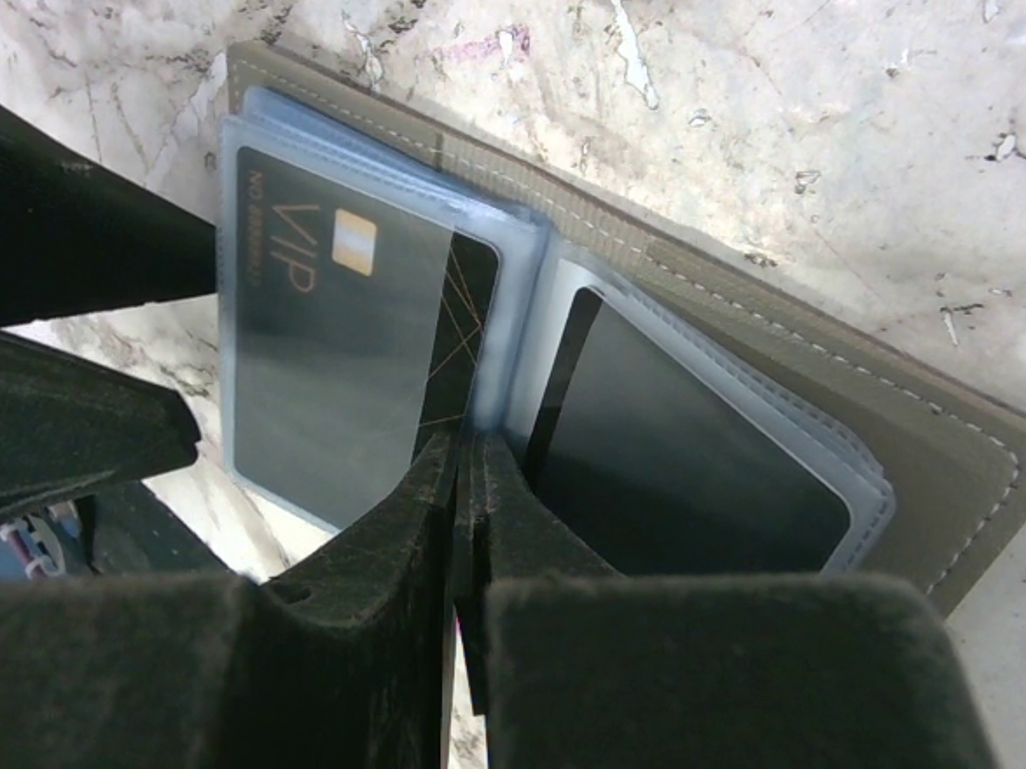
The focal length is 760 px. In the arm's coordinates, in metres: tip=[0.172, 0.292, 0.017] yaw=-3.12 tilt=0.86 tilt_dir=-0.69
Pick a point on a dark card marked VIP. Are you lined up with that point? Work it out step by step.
Dark card marked VIP: pixel (334, 369)
Where the gripper would land if lowered straight down: (492, 435)
Gap right in the picture ≈ -0.026 m
Gap up in the picture ≈ 0.014 m
Picture right, in the arm's axes = (cos(yaw), sin(yaw)) = (cos(-3.12), sin(-3.12)) = (-1.000, -0.022)
Picture up, in the arm's axes = (-sin(yaw), cos(yaw)) = (0.022, -1.000)
Move = gap right · picture right + gap up · picture up = -0.026 · (-1.000, -0.022) + 0.014 · (0.022, -1.000) = (0.026, -0.013) m
Goal = tip + move = (0.172, 0.292) + (0.026, -0.013) = (0.198, 0.279) m
Distance to move = √(0.026² + (-0.013)²) = 0.029 m
Lined up (within 0.02 m)? 0.029 ≥ 0.02, so no
